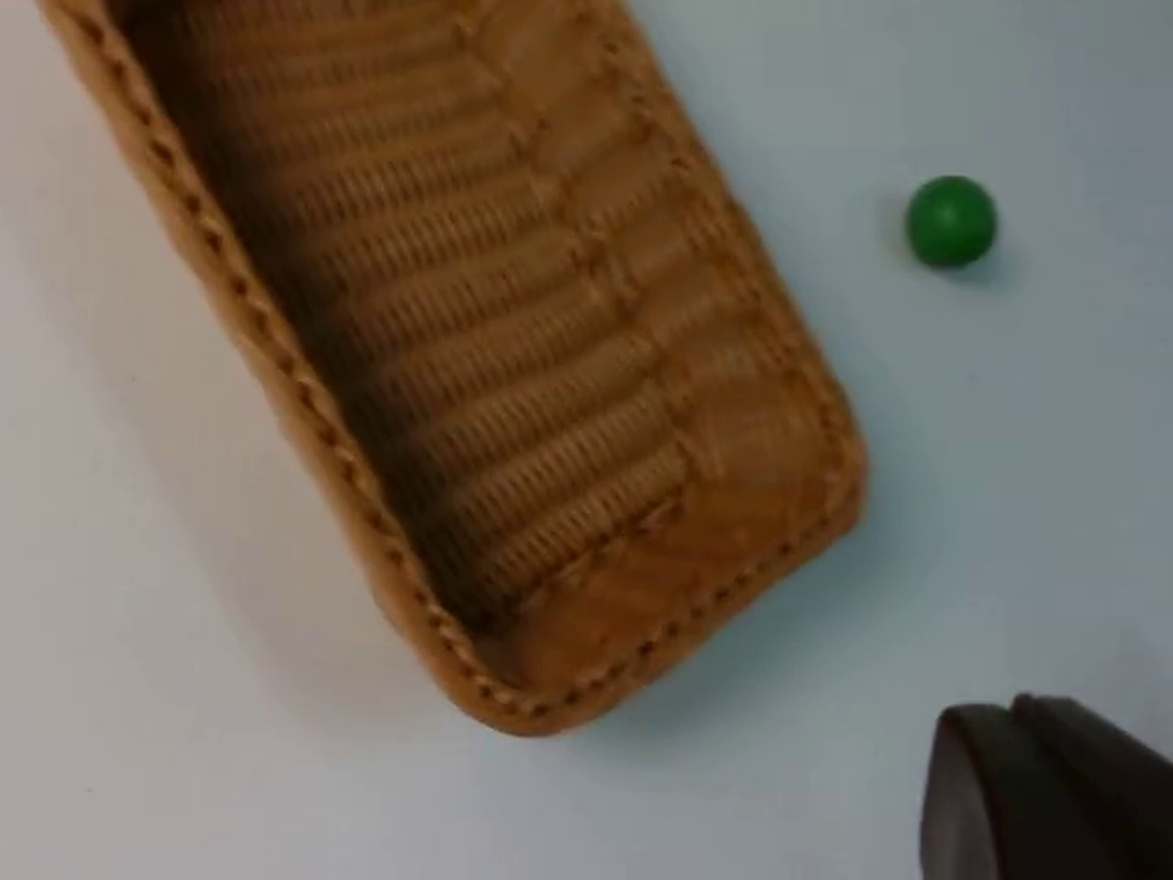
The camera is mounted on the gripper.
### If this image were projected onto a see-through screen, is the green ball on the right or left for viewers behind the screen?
Left

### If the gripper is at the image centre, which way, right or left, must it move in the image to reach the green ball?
Right

